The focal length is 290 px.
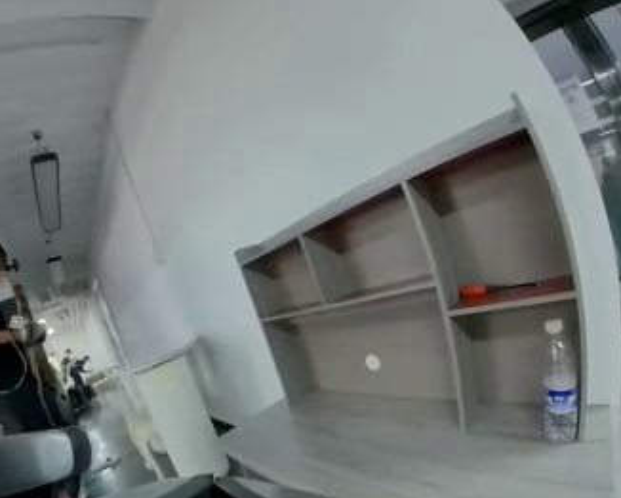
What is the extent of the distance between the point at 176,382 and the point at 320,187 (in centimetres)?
102.5

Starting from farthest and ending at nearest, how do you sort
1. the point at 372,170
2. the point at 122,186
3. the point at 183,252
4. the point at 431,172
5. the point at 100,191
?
the point at 100,191 → the point at 122,186 → the point at 183,252 → the point at 372,170 → the point at 431,172

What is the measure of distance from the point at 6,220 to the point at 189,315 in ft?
7.32

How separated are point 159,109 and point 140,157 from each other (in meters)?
0.40

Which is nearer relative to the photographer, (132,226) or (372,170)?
(372,170)

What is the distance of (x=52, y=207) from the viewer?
5.764 feet

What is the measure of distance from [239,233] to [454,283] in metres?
0.81

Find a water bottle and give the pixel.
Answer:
[564,380]

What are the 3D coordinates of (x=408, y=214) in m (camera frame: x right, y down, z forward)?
(0.232, -0.085, 0.726)

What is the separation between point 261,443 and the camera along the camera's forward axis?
70.4 cm

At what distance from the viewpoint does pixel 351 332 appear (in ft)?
2.90

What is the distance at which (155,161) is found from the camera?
149.6cm

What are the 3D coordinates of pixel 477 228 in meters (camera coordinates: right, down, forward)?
(0.353, -0.057, 0.628)

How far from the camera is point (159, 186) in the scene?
153.4 cm

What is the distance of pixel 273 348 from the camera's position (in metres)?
0.98

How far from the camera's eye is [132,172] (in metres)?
1.73

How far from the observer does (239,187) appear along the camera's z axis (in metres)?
1.12

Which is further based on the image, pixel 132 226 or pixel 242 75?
pixel 132 226
